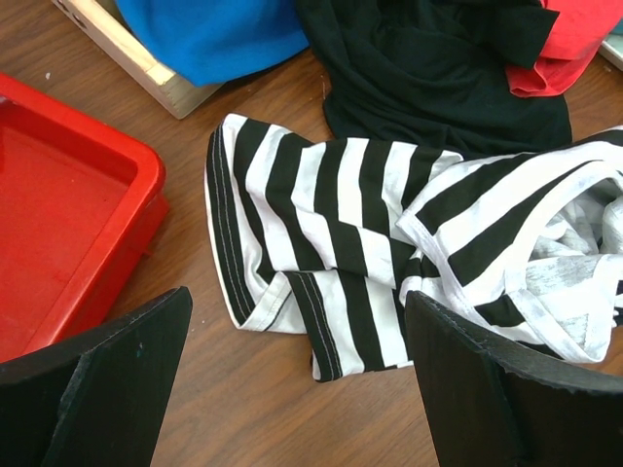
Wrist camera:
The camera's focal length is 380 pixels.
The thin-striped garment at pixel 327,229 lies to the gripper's right.
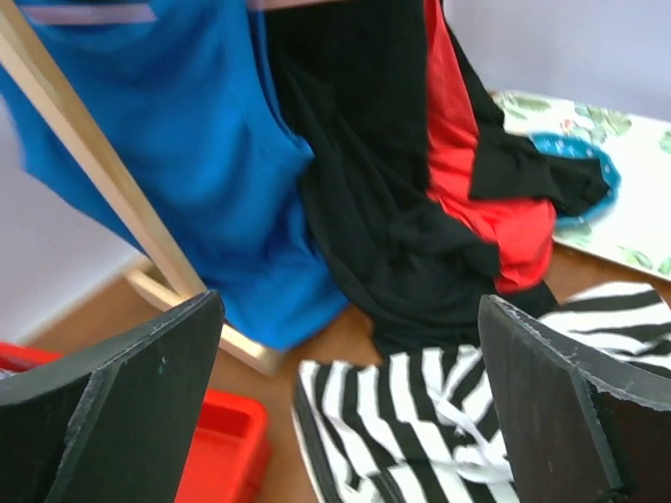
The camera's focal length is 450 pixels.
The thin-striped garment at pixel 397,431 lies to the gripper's right.
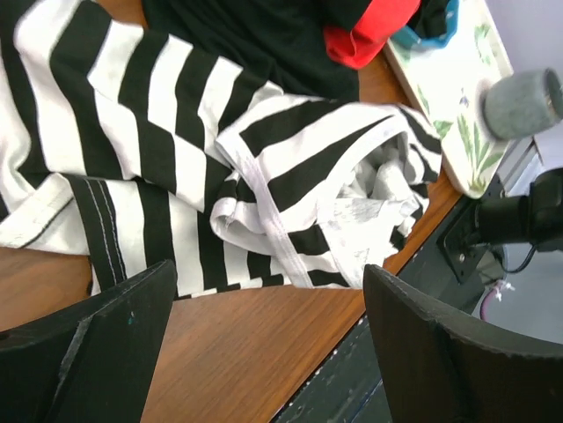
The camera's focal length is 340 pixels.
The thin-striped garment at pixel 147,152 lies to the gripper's left.
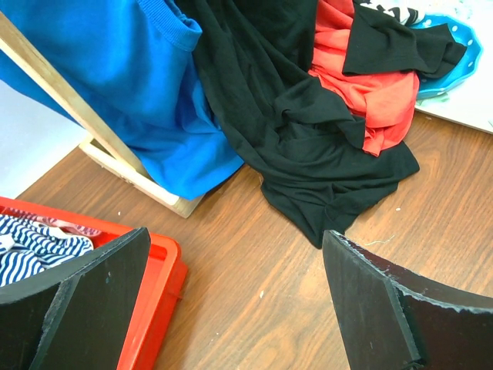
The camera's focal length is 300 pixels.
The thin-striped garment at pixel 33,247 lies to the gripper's left.
